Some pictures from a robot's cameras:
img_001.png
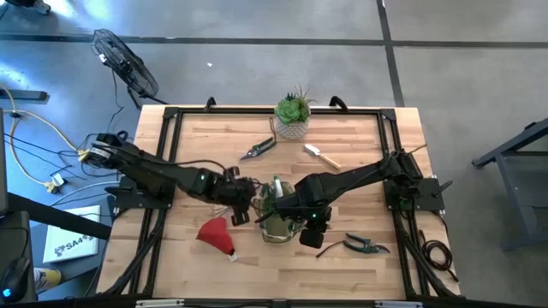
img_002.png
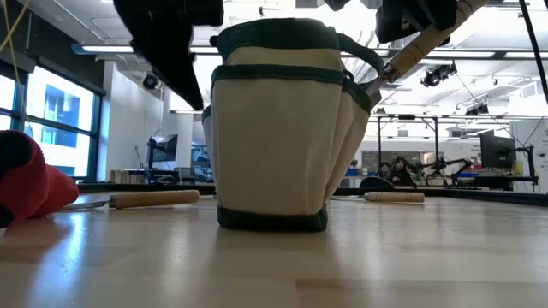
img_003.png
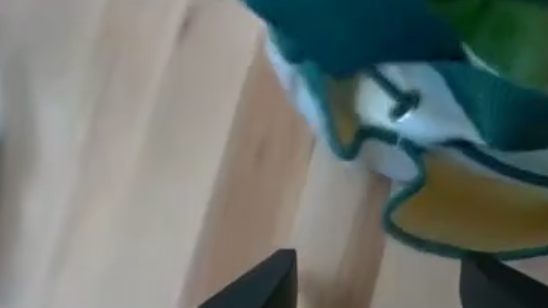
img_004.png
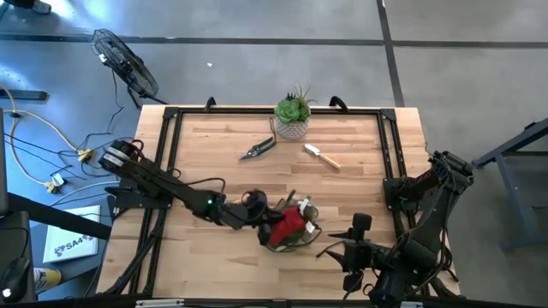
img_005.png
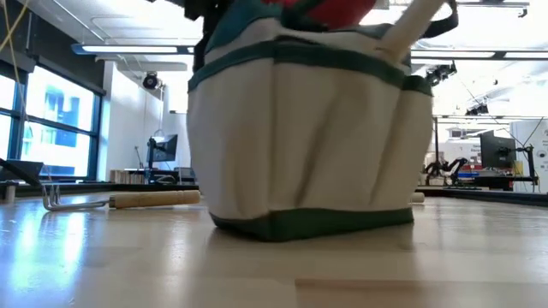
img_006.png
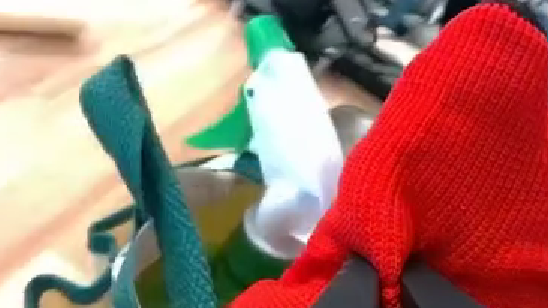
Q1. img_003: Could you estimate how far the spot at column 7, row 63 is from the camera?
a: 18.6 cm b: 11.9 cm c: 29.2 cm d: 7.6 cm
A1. c: 29.2 cm

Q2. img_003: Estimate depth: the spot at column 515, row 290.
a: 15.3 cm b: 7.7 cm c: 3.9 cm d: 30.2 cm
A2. b: 7.7 cm

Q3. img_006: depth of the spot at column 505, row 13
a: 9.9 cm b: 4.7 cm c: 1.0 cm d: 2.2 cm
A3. a: 9.9 cm

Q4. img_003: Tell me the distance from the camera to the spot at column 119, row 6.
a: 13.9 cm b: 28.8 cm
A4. b: 28.8 cm

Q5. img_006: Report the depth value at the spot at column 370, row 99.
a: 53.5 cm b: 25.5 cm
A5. a: 53.5 cm

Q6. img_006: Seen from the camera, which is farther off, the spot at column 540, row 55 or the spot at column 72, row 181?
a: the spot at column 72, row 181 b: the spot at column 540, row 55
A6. a: the spot at column 72, row 181

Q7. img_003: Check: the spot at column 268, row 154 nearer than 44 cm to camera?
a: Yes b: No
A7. a: Yes

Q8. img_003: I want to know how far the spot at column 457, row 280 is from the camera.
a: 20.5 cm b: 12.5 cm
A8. a: 20.5 cm

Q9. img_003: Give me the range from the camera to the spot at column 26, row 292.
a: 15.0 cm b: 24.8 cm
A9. b: 24.8 cm

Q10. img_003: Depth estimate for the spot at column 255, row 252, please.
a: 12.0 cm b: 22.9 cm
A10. b: 22.9 cm

